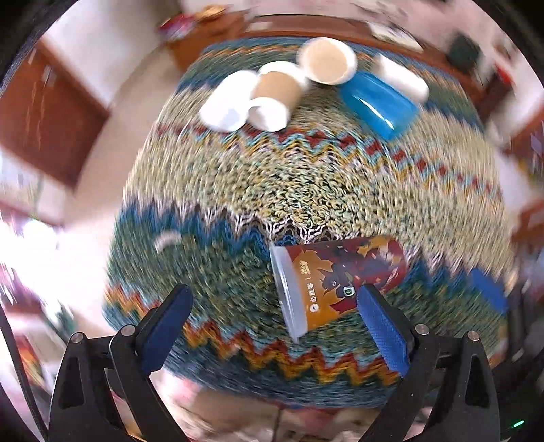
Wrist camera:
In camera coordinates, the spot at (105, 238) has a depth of 104 centimetres.
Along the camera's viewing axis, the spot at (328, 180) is 24 centimetres out.
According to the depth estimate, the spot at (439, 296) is 18 centimetres from the camera.
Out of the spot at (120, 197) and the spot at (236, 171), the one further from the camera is the spot at (120, 197).
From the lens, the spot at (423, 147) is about 23 centimetres away.
